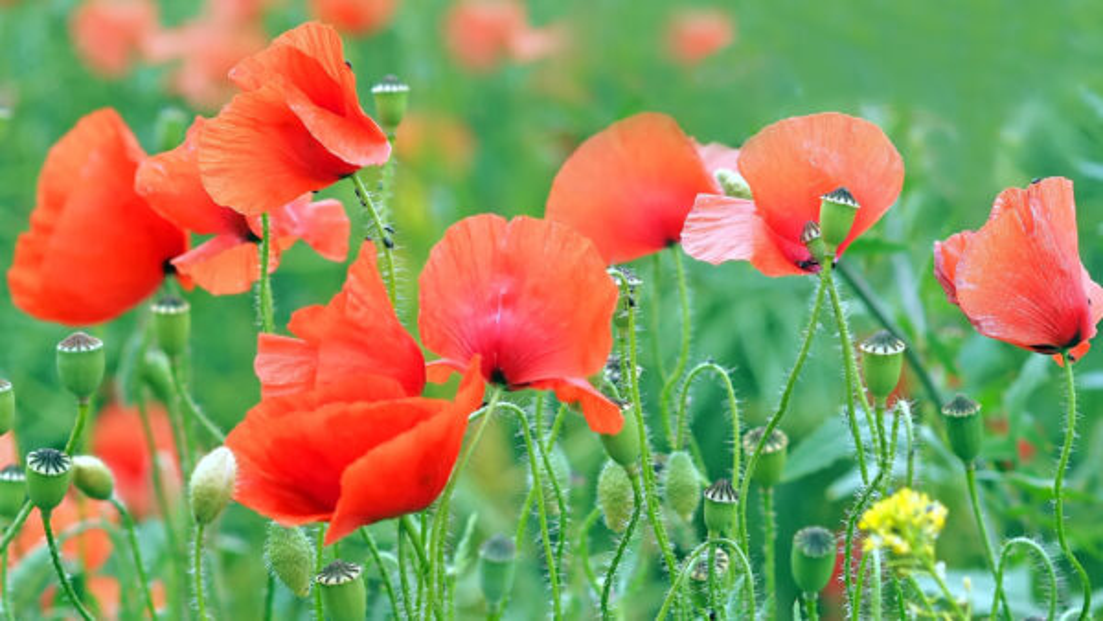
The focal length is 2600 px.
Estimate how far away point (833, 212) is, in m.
0.673
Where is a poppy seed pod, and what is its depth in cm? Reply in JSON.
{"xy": [212, 484], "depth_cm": 66.7}
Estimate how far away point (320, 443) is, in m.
0.650
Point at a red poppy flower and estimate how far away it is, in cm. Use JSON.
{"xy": [796, 191], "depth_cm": 70.6}
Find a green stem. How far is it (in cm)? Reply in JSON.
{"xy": [778, 412], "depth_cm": 69.9}
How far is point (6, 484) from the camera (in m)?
0.754
